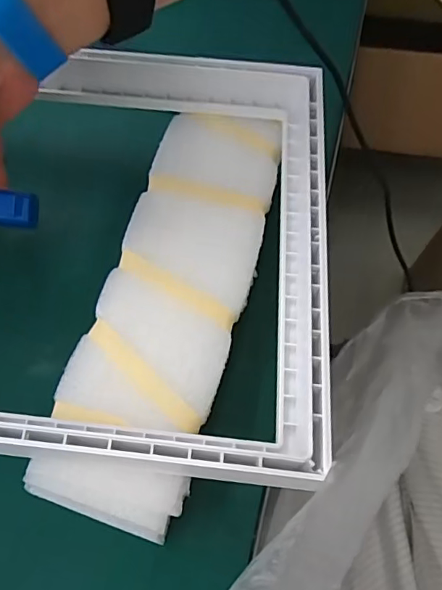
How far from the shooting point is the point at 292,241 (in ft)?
1.053

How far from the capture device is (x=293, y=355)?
0.281 meters

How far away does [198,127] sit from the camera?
0.369 m

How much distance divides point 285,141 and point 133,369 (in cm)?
18.9

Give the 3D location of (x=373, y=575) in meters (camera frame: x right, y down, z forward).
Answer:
(0.120, 0.231, 0.397)

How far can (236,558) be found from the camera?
10.29 inches

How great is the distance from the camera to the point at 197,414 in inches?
10.34

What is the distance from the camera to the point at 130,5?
0.901 ft

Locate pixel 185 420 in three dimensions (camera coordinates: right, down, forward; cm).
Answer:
(-2.1, 7.0, 25.9)

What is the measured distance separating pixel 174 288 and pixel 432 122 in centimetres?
107.6

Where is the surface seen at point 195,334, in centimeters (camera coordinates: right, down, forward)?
(-1.8, 2.6, 28.8)

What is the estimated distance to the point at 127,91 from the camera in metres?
0.368

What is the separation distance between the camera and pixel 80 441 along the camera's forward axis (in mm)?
219

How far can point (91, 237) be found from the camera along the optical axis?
0.386m

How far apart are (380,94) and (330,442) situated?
42.65 inches
